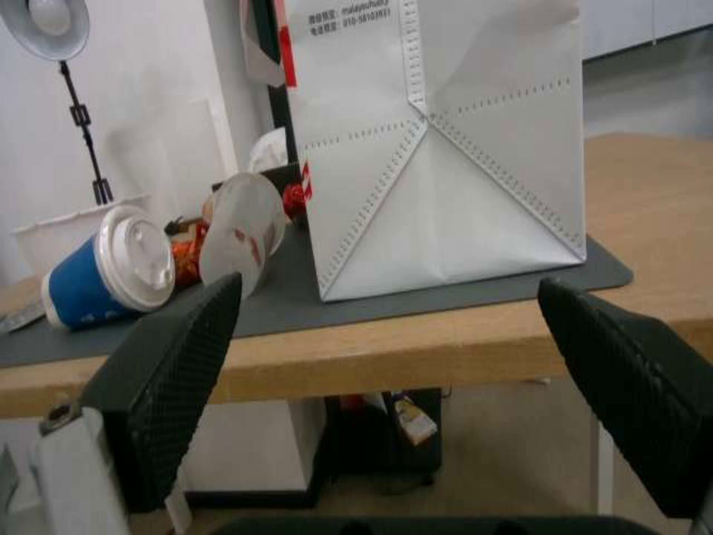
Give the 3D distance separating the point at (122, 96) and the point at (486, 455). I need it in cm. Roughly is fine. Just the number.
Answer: 130
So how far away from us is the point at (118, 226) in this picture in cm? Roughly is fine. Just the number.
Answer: 36
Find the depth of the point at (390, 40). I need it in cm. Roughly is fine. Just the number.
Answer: 24
